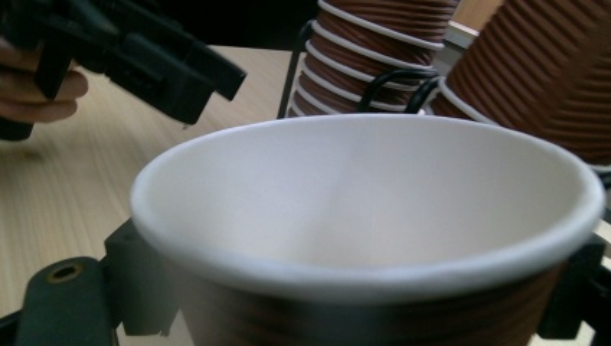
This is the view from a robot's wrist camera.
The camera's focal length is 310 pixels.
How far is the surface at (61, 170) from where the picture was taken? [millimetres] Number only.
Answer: 214
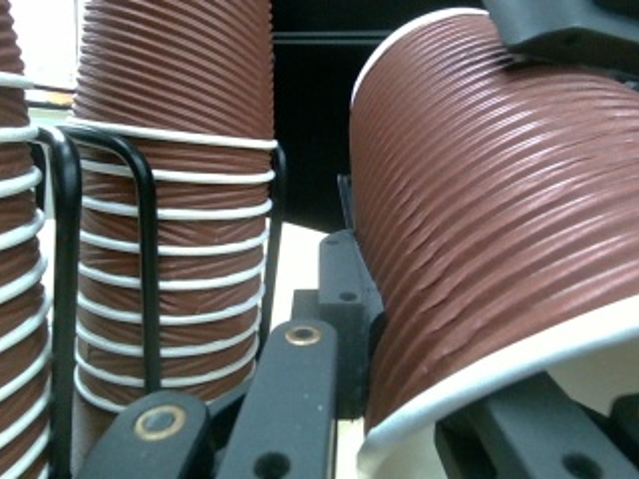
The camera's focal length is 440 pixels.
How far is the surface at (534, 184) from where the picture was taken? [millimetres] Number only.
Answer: 70
